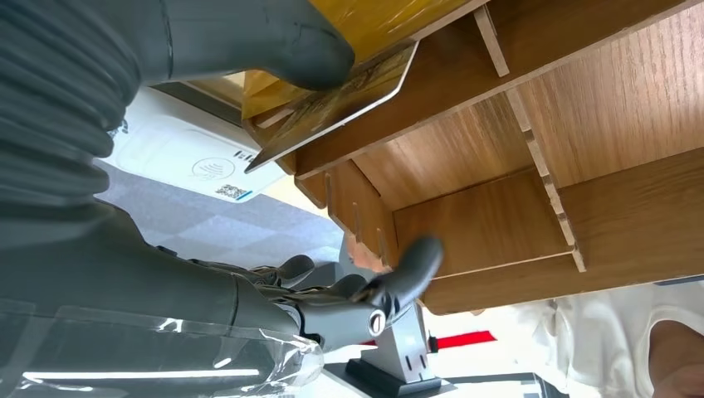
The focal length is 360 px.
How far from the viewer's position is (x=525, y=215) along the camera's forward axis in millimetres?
201

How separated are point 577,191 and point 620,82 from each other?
0.07 m

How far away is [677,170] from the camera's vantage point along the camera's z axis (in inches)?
7.36

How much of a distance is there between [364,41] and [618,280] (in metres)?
0.18

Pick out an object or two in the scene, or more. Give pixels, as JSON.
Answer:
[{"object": "gold-brown card", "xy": [340, 99]}, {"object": "reader", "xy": [178, 158]}]

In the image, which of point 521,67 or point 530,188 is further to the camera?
point 530,188

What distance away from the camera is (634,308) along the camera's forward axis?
2.042 feet

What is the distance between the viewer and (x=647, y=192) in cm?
19.1

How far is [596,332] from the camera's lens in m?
0.64

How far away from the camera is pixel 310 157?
0.568 ft

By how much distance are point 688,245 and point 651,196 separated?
0.03 metres

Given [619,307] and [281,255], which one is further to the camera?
[281,255]

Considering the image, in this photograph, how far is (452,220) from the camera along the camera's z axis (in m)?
0.22

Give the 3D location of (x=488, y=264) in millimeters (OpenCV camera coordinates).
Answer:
(78, 34, 203)

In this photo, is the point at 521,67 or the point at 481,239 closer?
the point at 521,67

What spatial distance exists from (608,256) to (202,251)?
2.86 metres

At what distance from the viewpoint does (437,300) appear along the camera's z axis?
0.776ft

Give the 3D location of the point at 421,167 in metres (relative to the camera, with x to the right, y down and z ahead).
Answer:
(0.043, -0.023, 0.220)
